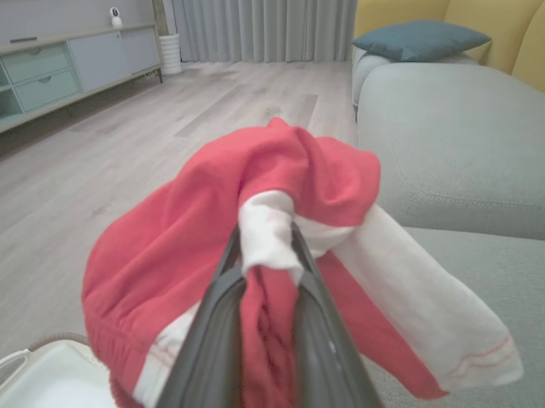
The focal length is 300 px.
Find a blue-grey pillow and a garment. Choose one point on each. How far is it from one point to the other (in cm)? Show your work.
Blue-grey pillow: pixel (419, 41), depth ≈ 133.2 cm
Garment: pixel (271, 176), depth ≈ 9.5 cm
Gap across the image ≈ 102.7 cm
Depth gap = 133.2 - 9.5 = 123.7 cm
Straight-line distance = √(gap across the image² + depth gap²) = √(102.7² + 123.7²) = 160.8 cm
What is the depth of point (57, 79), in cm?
172.4
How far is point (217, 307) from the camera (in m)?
0.07
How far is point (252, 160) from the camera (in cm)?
9.9
